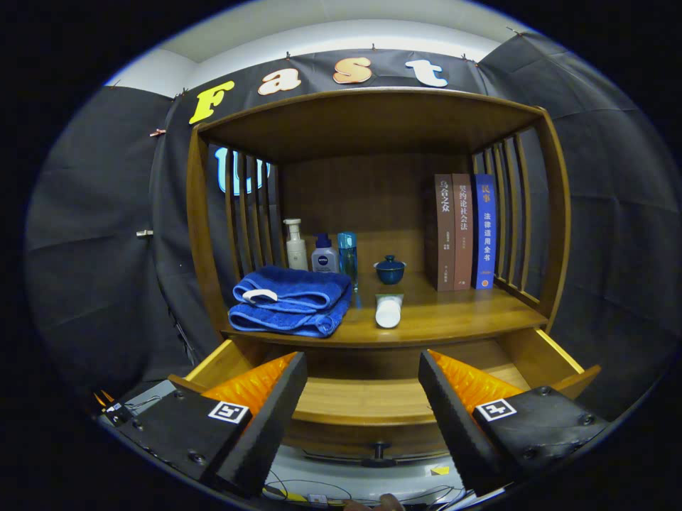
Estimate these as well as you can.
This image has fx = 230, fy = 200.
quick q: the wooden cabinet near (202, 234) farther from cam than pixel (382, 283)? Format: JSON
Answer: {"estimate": false}
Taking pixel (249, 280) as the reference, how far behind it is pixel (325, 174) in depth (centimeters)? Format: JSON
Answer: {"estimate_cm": 23.4}
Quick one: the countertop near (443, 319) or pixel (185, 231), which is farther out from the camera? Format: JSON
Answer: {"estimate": "pixel (185, 231)"}
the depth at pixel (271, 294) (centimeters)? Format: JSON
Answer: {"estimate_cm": 34.1}
